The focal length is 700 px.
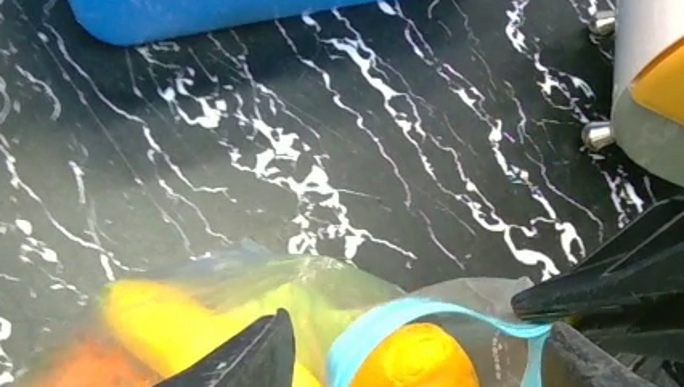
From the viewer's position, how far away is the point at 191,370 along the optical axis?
0.363 feet

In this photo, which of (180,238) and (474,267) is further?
(474,267)

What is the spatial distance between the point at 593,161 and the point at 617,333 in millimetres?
375

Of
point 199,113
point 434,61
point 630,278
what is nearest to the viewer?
point 630,278

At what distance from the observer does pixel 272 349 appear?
12.8 cm

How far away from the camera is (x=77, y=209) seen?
0.434 metres

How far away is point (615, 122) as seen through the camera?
533 mm

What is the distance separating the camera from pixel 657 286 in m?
0.224

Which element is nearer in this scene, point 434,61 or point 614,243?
point 614,243

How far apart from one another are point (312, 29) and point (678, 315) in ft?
1.240

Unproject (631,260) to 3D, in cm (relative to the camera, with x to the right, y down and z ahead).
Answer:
(10.9, 2.5, 25.0)

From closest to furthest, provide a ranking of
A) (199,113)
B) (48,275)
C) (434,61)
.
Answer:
(48,275) < (199,113) < (434,61)

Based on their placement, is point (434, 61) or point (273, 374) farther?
point (434, 61)

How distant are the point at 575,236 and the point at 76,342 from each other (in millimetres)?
372

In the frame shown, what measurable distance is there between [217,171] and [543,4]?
1.160ft

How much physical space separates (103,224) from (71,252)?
25 mm

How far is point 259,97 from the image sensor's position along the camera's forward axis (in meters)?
0.502

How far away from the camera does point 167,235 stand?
1.459 ft

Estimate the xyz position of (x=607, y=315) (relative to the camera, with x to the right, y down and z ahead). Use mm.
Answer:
(99, 45, 246)

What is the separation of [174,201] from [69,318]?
3.70 inches

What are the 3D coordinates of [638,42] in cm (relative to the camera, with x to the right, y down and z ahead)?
(21.7, -11.1, 49.3)

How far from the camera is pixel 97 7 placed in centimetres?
43.2

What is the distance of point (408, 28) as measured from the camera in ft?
1.877
